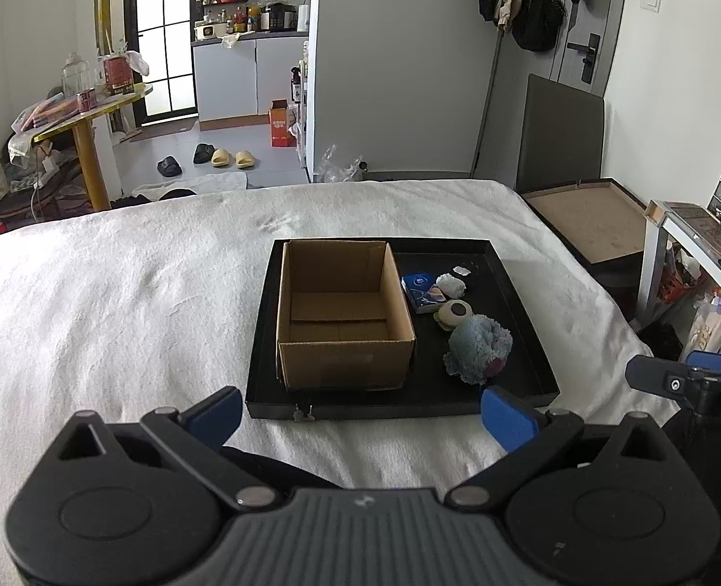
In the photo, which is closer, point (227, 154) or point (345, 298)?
point (345, 298)

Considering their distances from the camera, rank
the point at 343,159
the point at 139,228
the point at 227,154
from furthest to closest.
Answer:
1. the point at 227,154
2. the point at 343,159
3. the point at 139,228

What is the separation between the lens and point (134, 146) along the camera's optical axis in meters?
2.321

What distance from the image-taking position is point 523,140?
3.038 feet

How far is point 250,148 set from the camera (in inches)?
86.08

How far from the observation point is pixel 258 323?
1.624ft

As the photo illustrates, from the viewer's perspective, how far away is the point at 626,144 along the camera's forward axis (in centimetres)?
89.3

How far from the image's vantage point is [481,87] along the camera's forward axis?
5.287ft

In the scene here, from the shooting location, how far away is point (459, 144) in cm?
183.0

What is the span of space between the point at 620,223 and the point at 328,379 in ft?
2.981

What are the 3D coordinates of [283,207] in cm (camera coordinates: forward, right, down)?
(79.3, -17.2, -19.2)

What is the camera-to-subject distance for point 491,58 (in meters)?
1.497

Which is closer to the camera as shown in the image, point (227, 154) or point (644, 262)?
point (644, 262)

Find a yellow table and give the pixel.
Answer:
(87, 122)

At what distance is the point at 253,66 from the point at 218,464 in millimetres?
2874

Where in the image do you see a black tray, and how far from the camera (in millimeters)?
(520, 307), 546 millimeters

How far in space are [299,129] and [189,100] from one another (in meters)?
1.598

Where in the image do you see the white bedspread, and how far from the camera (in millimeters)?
(122, 307), 537 millimeters

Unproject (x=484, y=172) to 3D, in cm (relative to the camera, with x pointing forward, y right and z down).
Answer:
(186.8, 68.2, -67.0)

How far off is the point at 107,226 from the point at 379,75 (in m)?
1.348

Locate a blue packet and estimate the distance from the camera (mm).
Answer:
(419, 293), 564 mm
